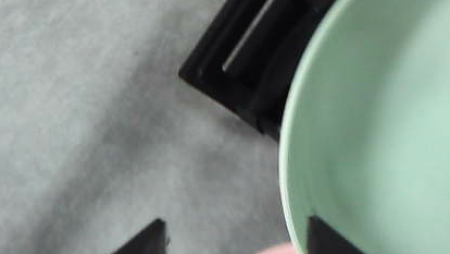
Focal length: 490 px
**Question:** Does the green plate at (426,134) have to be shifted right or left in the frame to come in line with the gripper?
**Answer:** Left

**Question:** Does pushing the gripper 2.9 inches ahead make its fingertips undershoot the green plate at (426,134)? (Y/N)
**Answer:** Y

